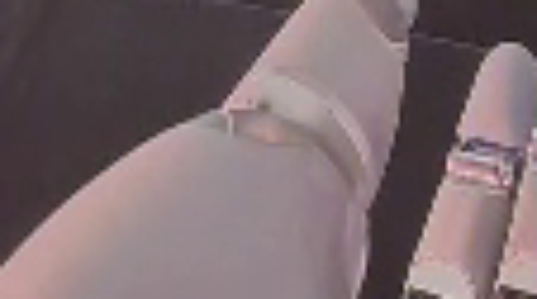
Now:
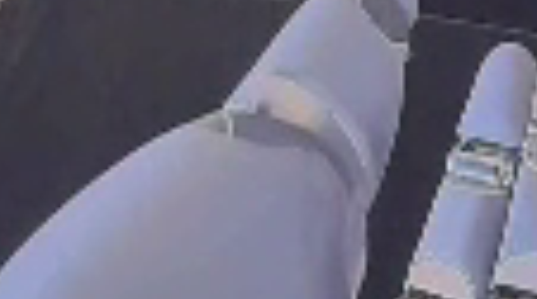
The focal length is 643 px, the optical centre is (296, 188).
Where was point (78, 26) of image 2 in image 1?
[70, 28]
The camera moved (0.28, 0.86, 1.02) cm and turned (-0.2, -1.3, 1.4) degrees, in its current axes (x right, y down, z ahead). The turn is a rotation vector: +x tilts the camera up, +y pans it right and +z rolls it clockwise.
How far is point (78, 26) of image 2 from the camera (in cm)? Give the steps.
Match in image 1: (70, 28)
Lens distortion: too large to triangulate
Estimated depth ≈ 101.4 cm
